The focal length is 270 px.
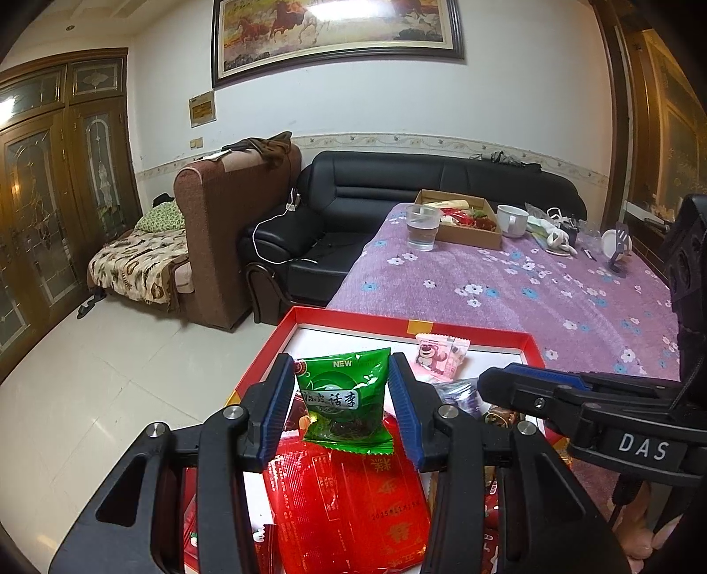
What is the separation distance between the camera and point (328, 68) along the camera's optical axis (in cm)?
141.3

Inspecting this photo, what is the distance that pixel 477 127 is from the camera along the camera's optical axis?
1.379 meters

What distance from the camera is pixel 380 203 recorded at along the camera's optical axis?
4.919 ft

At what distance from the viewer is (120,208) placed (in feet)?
7.052

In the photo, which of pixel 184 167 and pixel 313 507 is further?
pixel 184 167

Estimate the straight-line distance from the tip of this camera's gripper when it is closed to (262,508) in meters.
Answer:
0.123

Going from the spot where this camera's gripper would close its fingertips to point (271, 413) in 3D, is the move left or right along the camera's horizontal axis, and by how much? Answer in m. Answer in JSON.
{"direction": "left", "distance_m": 0.022}

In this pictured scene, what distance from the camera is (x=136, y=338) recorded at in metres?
1.378

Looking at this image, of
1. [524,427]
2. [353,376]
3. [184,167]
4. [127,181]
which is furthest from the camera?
[127,181]

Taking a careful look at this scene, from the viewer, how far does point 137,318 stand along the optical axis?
155.7cm

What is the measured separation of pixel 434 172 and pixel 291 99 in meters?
1.147

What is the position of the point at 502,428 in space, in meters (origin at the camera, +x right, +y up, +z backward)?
(0.053, -0.045, -0.068)

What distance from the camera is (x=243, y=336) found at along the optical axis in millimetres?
1423

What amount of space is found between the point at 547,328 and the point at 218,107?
248.9 cm

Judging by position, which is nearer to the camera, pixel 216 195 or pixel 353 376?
pixel 353 376

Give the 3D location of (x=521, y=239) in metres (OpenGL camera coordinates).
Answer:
(0.440, 0.121, -0.549)

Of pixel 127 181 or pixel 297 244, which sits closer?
pixel 297 244

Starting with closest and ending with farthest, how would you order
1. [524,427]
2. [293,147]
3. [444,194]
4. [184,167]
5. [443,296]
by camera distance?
[524,427] → [443,296] → [444,194] → [184,167] → [293,147]

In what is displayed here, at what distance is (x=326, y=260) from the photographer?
127.3 cm

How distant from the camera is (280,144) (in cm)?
135.8

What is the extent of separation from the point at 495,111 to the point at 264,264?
1728 millimetres

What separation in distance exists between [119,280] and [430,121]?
2.404 metres

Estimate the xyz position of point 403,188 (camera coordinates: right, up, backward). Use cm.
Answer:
(36.9, 59.1, -148.7)

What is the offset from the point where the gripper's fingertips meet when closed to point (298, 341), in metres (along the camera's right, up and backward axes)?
(-0.043, -0.019, -0.152)

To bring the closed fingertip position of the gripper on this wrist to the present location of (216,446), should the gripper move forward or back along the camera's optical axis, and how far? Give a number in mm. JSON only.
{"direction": "back", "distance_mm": 70}

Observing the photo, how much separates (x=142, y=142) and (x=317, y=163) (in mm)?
2211

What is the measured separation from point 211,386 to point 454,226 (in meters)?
1.194
